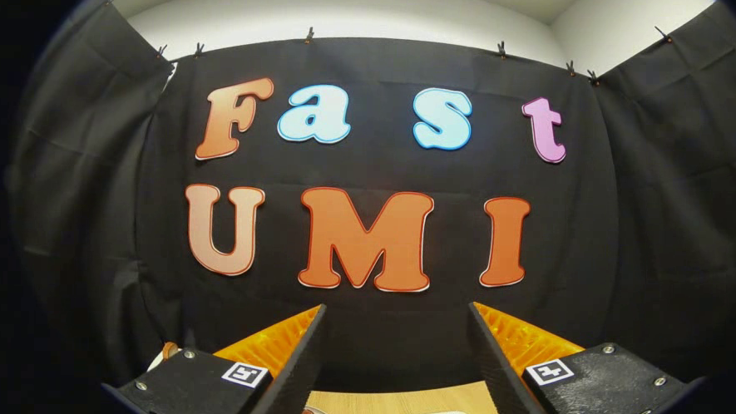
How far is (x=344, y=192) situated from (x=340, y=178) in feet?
0.15

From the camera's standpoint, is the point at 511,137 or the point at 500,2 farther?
the point at 500,2

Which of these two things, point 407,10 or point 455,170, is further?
point 407,10

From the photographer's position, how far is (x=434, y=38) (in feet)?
3.21

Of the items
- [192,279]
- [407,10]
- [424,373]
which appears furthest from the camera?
[407,10]

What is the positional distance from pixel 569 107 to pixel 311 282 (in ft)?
3.52

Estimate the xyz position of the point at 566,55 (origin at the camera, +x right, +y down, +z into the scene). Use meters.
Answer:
(1.137, -1.024, 1.031)

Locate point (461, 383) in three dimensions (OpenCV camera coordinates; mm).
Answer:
(265, 636, 636)

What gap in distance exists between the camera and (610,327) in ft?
1.99

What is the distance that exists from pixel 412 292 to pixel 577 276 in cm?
53.8

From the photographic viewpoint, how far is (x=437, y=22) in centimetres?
99.8

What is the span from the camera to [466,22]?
3.306ft

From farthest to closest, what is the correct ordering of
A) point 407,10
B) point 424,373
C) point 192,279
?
1. point 407,10
2. point 192,279
3. point 424,373

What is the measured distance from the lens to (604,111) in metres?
0.70

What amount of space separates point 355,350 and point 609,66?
174.9 centimetres

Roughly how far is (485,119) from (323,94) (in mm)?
495

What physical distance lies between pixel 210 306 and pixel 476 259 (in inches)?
31.94

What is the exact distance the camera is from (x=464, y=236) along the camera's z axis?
68.3cm

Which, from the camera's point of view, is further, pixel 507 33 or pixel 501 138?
pixel 507 33

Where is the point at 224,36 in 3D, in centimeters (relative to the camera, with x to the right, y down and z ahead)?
(-75.4, -93.9, 94.4)

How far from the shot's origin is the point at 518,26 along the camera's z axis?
3.362 feet

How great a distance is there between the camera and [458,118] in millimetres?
718

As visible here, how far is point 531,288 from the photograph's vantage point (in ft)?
2.16
